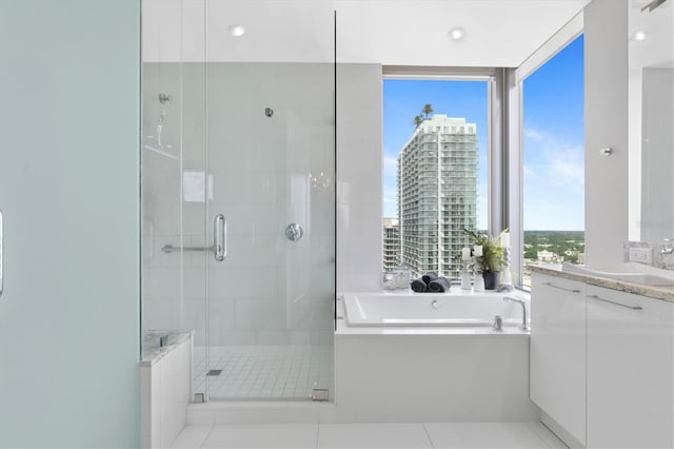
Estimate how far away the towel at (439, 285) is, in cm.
304.3
